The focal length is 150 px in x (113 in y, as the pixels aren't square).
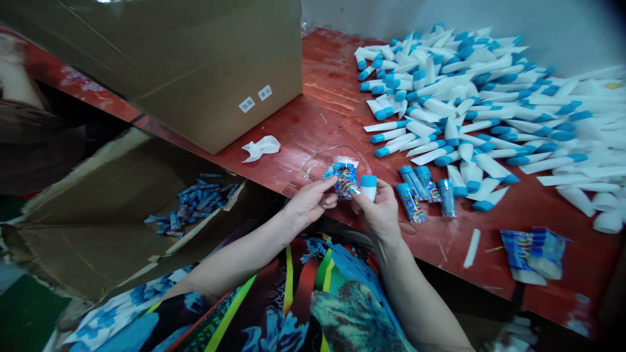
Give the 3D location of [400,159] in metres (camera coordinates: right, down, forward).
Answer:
(0.251, -0.058, 0.406)

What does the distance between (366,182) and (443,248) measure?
26.8 cm

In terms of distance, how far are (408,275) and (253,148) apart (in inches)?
17.24

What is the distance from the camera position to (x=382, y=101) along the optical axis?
1.542 feet

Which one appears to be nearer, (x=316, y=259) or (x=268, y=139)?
(x=316, y=259)

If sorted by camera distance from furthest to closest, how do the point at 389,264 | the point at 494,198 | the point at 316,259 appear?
the point at 494,198
the point at 316,259
the point at 389,264

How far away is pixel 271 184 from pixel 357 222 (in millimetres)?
233

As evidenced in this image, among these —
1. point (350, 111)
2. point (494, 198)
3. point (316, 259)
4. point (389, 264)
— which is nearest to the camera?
point (389, 264)

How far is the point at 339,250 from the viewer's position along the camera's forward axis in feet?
1.14

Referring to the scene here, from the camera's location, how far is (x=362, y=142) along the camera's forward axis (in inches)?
16.85

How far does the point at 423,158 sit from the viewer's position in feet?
1.30

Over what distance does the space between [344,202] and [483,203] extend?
1.019 feet

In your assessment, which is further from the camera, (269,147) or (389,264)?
(269,147)

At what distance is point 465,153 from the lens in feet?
1.21

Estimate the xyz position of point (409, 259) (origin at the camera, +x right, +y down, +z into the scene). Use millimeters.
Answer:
(167, 178, 247)

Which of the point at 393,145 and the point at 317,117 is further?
the point at 317,117

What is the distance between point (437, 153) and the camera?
0.39 metres

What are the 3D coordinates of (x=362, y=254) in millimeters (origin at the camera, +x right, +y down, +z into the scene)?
(144, 263, 385)

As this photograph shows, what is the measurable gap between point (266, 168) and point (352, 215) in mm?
257

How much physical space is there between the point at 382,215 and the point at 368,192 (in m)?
0.06

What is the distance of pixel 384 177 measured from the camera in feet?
1.26

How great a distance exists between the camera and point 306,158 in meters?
0.41

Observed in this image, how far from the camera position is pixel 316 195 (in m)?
0.28
